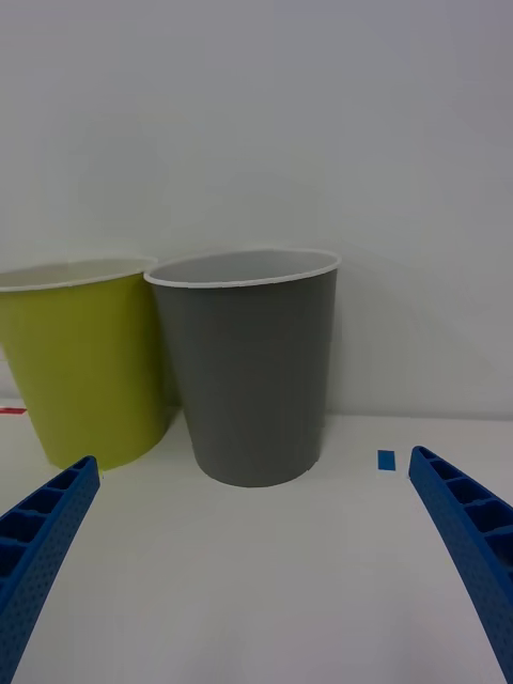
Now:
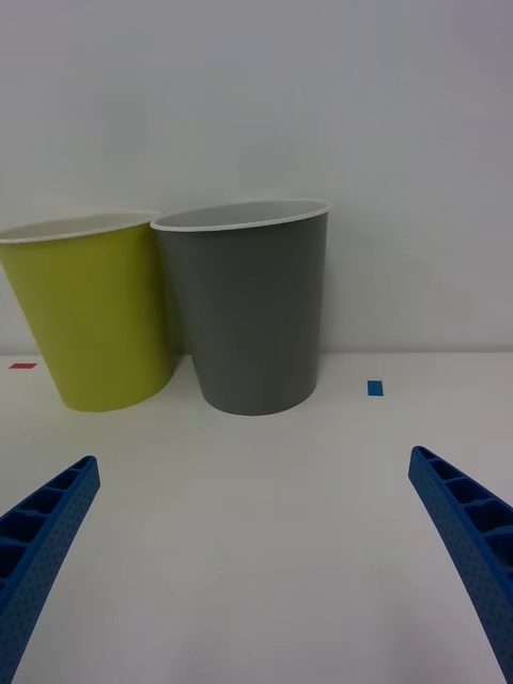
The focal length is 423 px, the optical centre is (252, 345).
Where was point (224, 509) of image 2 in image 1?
[207, 608]
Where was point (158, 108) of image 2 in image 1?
[165, 155]
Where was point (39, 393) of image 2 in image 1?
[22, 446]
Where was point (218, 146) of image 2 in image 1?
[225, 195]
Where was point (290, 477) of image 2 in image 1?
[286, 569]
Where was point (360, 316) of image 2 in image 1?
[372, 376]
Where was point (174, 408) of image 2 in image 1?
[164, 472]
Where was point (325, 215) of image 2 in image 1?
[334, 271]
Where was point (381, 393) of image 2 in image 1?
[392, 467]
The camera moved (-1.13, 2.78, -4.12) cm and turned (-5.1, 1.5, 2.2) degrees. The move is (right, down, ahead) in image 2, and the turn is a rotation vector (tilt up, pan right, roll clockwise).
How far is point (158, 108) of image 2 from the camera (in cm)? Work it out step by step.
Match in image 1: (165, 155)
Lens distortion: small
Without the rotation = (165, 155) rotated by (5.1, -1.5, -2.2) degrees = (141, 110)
Parallax in x = 141 − 158 = -17 px
Pixels from centre = 141 − 252 = -111 px
Depth = (focal length × move right − pixels from centre × move ahead) / parallax = (423 × (-1.13) − (-111) × (-4.12)) / (-17) = (-477.99 − 457.32) / (-17) = -935.31 / (-17) = 55.0 cm
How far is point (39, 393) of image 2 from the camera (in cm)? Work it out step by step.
Match in image 1: (22, 446)
Lens distortion: small
Without the rotation = (22, 446) rotated by (5.1, -1.5, -2.2) degrees = (15, 417)
Parallax in x = 15 − 39 = -24 px
Pixels from centre = 15 − 252 = -237 px
Depth = (focal length × move right − pixels from centre × move ahead) / parallax = (423 × (-1.13) − (-237) × (-4.12)) / (-24) = (-477.99 − 976.44) / (-24) = -1454.43 / (-24) = 60.6 cm
